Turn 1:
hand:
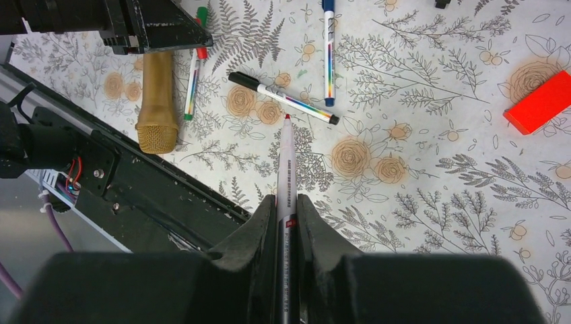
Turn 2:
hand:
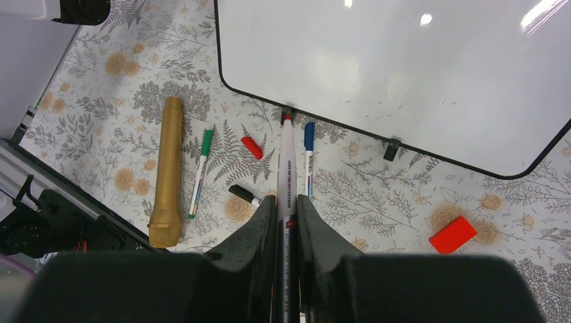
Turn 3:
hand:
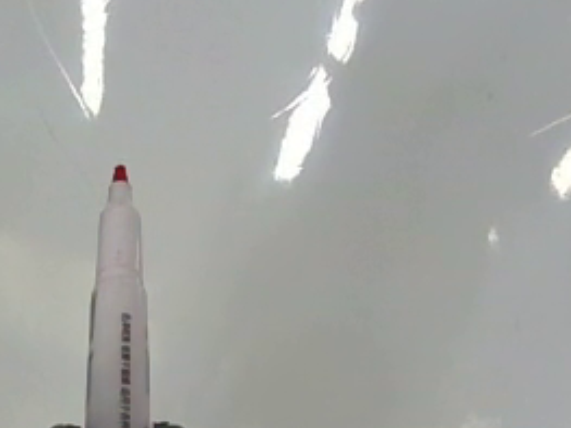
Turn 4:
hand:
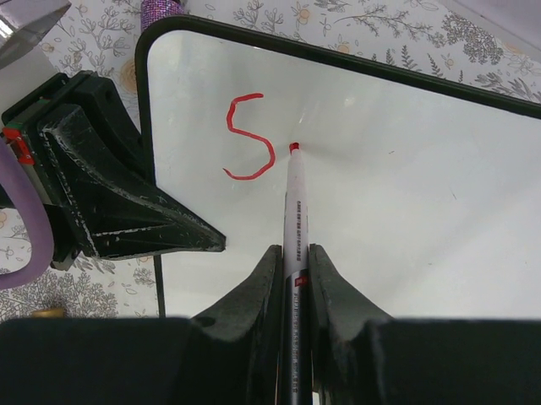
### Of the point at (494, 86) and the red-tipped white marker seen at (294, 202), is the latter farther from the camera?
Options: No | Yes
No

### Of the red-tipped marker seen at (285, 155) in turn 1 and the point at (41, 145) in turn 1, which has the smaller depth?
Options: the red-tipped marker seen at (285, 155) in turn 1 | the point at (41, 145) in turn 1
the red-tipped marker seen at (285, 155) in turn 1

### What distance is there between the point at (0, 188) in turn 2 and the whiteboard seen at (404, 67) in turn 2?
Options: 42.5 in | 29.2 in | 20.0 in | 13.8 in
29.2 in

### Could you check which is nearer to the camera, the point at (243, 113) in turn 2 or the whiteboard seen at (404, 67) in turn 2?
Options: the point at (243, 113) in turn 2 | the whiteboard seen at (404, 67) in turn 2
the whiteboard seen at (404, 67) in turn 2

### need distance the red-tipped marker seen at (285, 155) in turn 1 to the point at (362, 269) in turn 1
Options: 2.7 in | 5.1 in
5.1 in

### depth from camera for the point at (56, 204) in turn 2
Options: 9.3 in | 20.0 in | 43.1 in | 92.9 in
20.0 in

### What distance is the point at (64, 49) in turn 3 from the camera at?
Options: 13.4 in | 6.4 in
13.4 in

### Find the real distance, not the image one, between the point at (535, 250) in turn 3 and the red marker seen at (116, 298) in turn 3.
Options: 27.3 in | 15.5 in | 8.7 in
8.7 in

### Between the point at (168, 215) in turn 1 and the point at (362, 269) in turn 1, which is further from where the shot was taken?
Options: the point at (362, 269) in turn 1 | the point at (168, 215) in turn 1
the point at (168, 215) in turn 1

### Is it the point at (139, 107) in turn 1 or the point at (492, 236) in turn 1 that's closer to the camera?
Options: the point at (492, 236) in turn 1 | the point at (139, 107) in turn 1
the point at (492, 236) in turn 1

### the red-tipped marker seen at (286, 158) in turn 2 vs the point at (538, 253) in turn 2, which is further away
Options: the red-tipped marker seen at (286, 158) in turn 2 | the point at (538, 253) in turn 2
the point at (538, 253) in turn 2

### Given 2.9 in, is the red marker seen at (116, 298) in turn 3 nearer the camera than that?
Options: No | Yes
No

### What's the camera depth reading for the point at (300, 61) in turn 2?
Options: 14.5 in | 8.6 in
14.5 in

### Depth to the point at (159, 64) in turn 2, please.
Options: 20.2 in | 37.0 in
20.2 in

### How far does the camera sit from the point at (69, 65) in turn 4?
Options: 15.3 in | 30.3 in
15.3 in

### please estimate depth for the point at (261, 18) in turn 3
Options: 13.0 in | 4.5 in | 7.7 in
13.0 in

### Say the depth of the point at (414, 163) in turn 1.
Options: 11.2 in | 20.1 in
11.2 in

